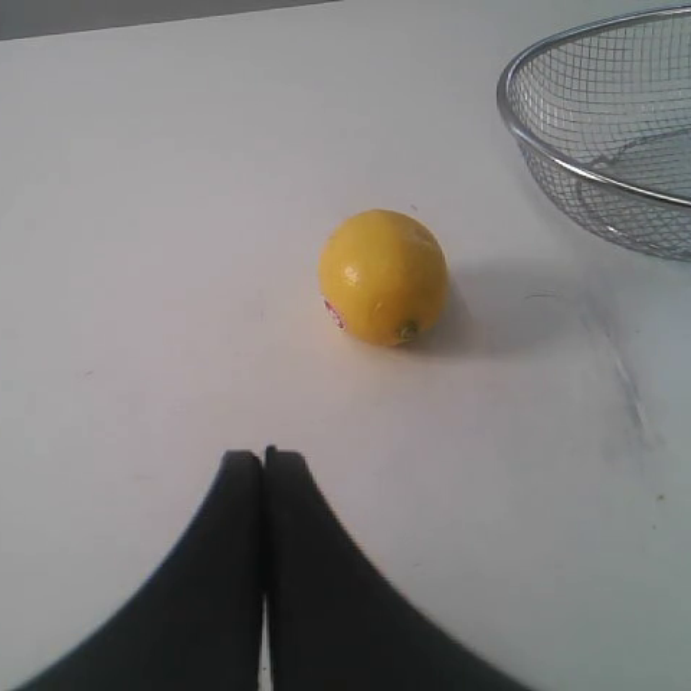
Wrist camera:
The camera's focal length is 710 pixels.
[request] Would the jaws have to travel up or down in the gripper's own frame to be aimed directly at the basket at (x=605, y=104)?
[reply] Move up.
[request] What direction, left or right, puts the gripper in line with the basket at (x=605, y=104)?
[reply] Right.
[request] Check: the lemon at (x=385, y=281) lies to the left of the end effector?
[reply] No
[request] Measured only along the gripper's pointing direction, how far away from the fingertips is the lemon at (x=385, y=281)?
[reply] Roughly 17.4cm ahead of the tips.
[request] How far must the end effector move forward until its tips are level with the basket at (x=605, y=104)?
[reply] About 35.6cm, forward only.
